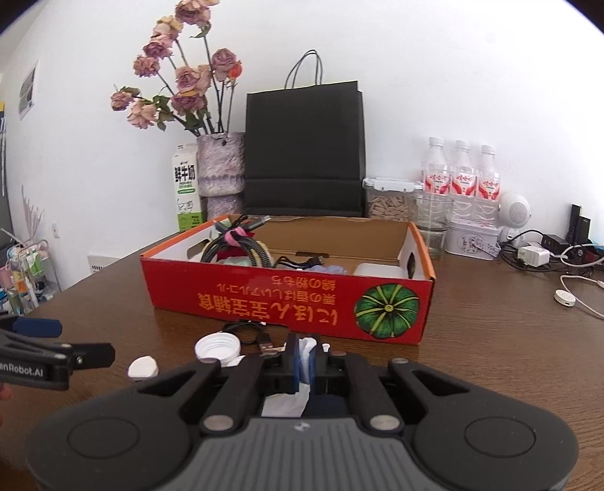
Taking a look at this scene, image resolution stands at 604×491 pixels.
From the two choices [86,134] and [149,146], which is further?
[86,134]

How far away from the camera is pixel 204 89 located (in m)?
0.506

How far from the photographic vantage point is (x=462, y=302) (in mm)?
320

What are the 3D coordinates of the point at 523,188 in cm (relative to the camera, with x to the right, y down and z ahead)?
(52.5, -15.1, 51.1)

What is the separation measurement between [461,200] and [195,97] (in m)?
0.596

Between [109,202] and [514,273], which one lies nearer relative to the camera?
[514,273]

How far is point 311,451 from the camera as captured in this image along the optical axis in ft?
0.142

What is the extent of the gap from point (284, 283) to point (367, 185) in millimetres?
345

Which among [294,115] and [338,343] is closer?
[338,343]

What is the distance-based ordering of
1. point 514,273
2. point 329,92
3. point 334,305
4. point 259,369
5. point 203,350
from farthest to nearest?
point 329,92 → point 514,273 → point 334,305 → point 203,350 → point 259,369

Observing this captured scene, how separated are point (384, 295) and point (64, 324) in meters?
0.411

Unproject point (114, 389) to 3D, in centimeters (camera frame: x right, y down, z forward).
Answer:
(-17.0, 12.3, 18.7)

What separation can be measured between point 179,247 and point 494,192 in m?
0.613

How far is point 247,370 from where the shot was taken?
80 millimetres

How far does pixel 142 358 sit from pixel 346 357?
0.210 meters

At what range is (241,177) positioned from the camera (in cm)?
63.6

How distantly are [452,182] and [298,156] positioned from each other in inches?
12.99

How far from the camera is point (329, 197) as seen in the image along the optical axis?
561 mm

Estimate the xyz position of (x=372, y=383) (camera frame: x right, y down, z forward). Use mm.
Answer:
(20, 38, 70)

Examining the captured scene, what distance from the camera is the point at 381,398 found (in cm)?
6.1

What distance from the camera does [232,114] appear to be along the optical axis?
68.2 centimetres

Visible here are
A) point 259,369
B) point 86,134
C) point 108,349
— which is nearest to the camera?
point 259,369

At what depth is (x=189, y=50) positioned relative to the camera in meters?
0.653
